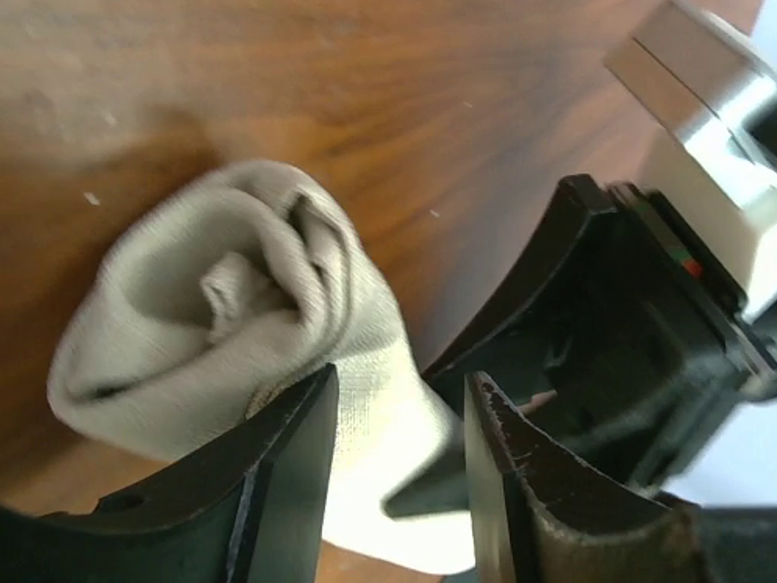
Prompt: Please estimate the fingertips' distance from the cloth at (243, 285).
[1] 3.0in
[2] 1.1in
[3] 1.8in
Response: [3] 1.8in

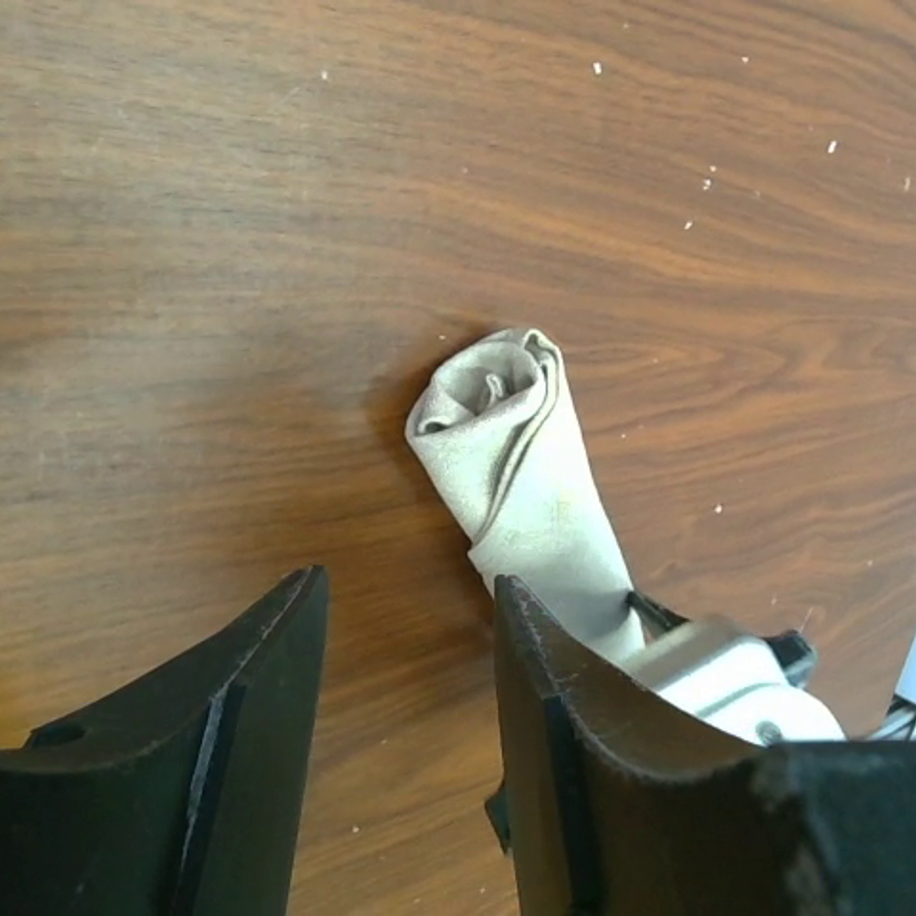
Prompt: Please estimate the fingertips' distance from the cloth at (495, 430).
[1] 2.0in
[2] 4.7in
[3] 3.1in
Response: [2] 4.7in

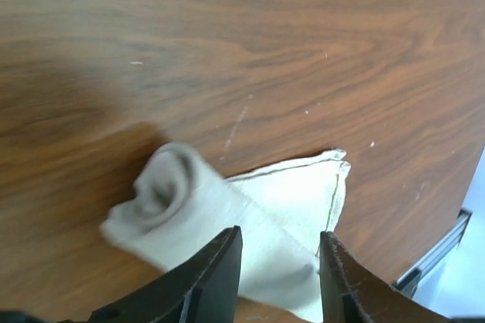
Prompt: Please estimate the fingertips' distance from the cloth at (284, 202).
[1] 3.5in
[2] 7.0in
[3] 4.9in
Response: [3] 4.9in

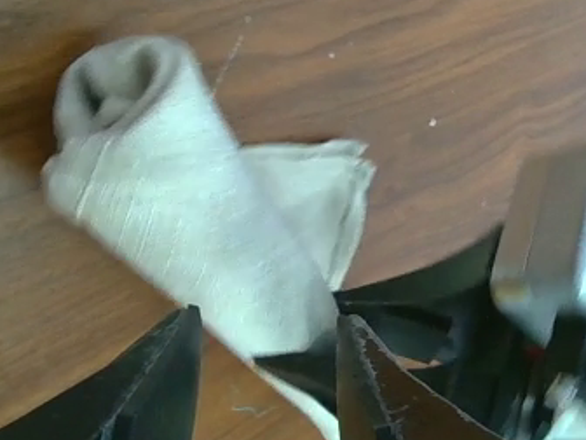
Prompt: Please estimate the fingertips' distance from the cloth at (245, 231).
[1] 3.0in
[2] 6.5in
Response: [1] 3.0in

